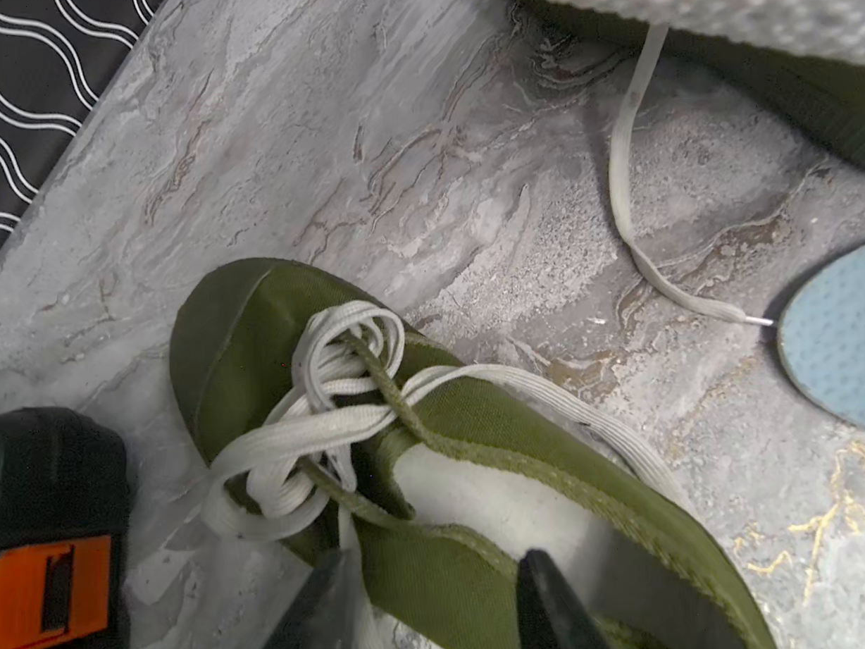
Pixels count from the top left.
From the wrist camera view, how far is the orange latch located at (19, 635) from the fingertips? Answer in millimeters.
188
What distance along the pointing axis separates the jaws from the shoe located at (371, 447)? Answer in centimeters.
5.1
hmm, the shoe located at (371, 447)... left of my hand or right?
left
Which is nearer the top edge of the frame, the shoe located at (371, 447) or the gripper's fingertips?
the shoe located at (371, 447)
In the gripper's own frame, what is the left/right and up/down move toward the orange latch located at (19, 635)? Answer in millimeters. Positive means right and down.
-157, 93
